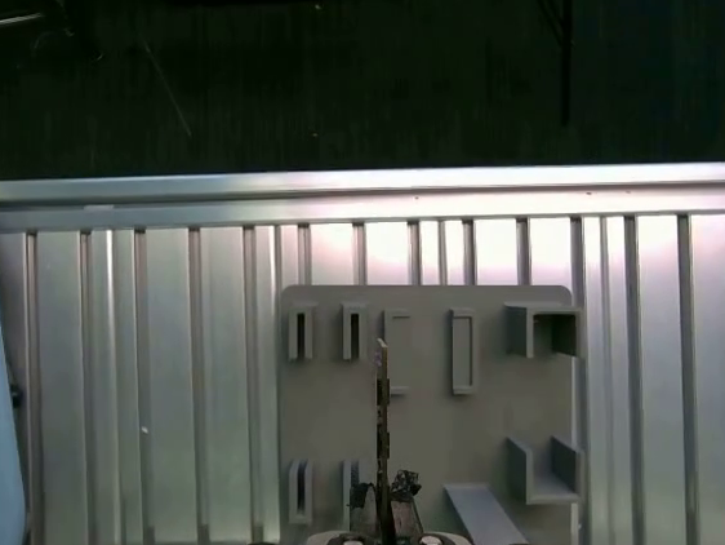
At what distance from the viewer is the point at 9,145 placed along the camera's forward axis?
3.806ft

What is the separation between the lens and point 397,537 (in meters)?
0.126

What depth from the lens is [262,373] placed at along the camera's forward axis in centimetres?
36.3

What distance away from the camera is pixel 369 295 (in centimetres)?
36.3

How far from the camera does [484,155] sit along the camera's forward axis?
46.99 inches

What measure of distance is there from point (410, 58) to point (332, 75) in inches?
7.34

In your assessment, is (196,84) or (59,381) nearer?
(59,381)

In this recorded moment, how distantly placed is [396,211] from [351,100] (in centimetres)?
88.9

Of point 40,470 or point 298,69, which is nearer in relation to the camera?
point 40,470

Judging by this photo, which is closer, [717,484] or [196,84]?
[717,484]

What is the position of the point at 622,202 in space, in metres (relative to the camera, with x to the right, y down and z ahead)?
(0.190, -0.051, 0.379)

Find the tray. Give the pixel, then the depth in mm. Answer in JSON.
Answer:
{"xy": [480, 428], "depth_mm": 361}

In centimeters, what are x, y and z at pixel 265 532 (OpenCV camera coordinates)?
(-7.1, 18.8, 35.9)

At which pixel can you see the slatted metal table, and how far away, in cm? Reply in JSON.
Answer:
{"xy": [130, 402], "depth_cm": 35.9}

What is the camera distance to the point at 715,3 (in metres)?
1.262

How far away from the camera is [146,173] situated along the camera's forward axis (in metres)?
1.165

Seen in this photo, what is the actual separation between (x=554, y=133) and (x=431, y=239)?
970 millimetres

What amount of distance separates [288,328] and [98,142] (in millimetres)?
1035

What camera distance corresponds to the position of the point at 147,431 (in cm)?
36.0

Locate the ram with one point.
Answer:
[383, 415]
